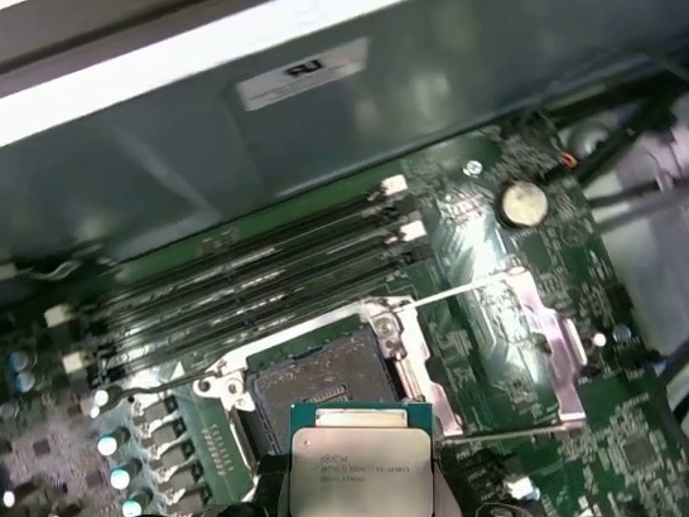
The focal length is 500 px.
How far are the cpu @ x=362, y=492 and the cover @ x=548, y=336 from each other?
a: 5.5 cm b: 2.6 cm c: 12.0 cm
c
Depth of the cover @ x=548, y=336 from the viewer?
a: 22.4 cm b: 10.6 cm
a
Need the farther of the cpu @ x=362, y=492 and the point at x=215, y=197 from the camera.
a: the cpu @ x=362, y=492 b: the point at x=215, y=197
b
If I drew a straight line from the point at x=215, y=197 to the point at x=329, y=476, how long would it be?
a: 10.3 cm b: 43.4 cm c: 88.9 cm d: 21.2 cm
a
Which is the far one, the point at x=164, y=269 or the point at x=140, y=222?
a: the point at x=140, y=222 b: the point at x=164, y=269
b
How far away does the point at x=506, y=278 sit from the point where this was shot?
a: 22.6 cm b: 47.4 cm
a
